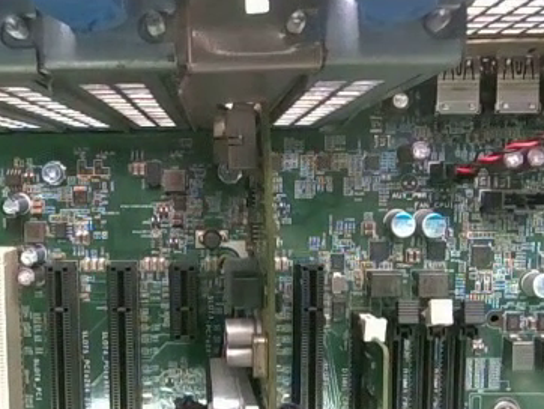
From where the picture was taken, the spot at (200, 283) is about 19.7 centimetres away.
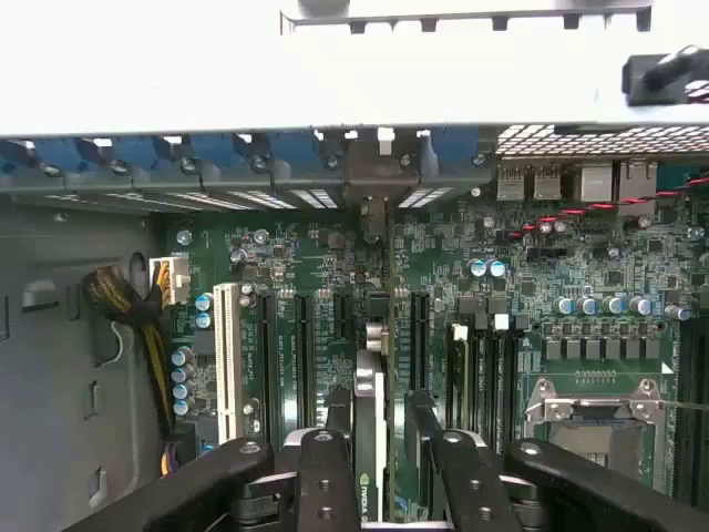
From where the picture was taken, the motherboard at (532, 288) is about 23.3 centimetres away.
